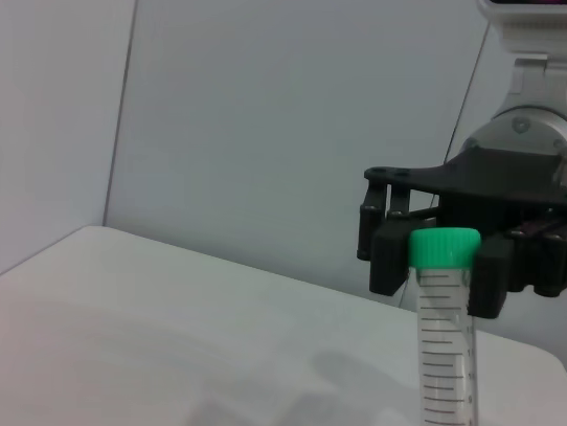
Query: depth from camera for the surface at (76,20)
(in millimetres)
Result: 612 millimeters or so.
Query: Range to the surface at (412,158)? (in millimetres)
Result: Estimated at 717 millimeters.
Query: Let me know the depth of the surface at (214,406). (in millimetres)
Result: Roughly 489 millimeters.
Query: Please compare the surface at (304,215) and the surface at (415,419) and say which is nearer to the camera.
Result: I'd say the surface at (415,419).
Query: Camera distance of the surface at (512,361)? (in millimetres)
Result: The depth is 693 millimeters.
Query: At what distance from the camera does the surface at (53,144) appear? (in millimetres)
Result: Looks like 633 millimeters.
